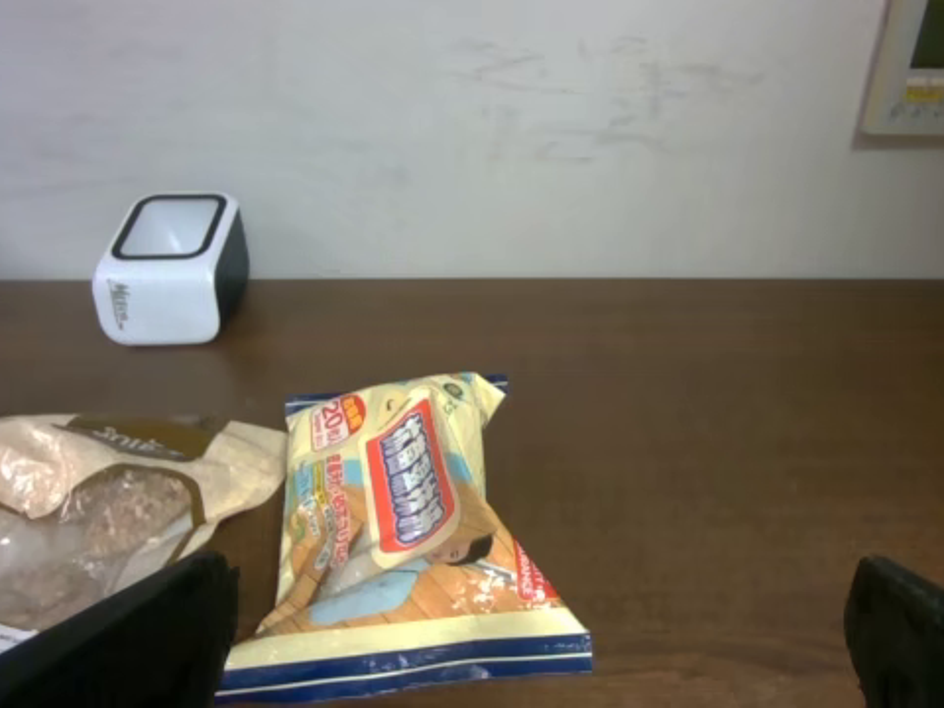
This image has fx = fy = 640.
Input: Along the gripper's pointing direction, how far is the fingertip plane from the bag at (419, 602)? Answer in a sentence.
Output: It's 10.3 cm.
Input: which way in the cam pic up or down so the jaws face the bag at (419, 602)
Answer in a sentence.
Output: Shift down.
